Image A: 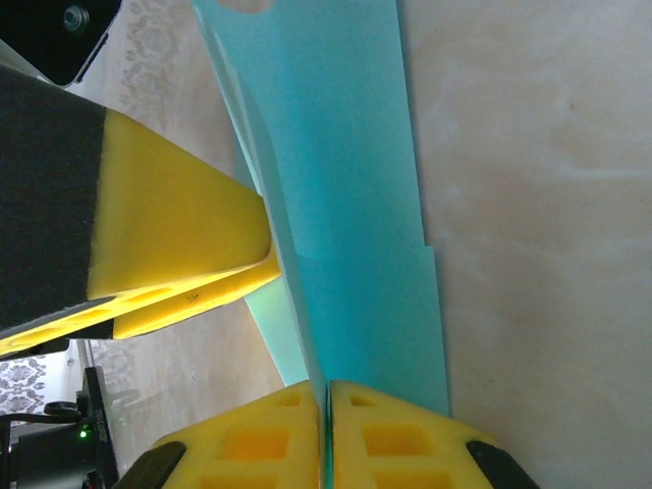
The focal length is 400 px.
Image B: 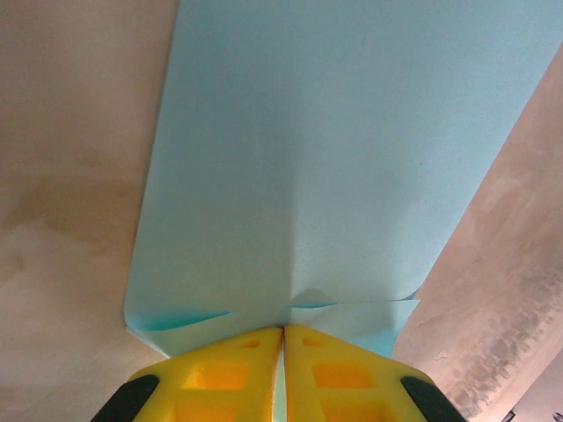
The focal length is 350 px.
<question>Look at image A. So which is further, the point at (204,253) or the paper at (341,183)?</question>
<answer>The paper at (341,183) is further away.</answer>
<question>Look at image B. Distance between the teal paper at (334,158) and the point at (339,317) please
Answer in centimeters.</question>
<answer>About 5.4 centimeters, straight-line.</answer>
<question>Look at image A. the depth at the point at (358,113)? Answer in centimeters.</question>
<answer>Estimated at 10.3 centimeters.</answer>
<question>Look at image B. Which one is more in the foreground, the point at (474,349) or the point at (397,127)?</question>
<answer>The point at (397,127).</answer>
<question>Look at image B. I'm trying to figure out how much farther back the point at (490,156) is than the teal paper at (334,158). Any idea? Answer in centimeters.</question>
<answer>I'd say 3.4 centimeters.</answer>
